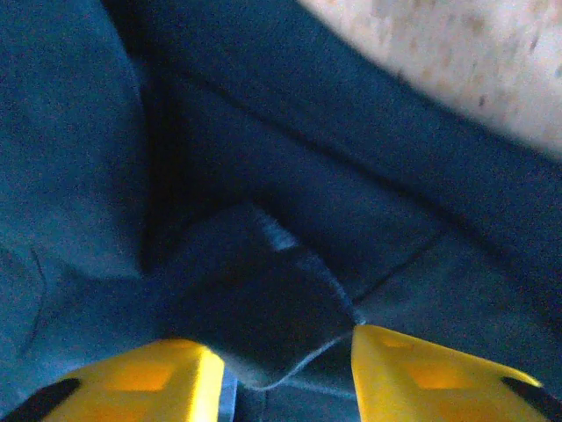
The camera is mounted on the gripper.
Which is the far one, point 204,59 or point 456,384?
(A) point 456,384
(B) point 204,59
B
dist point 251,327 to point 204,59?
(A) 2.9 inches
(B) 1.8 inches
A
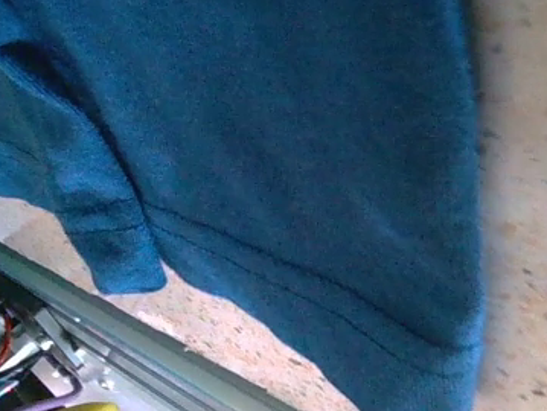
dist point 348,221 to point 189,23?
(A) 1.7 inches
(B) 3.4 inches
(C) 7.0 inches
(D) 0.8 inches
A
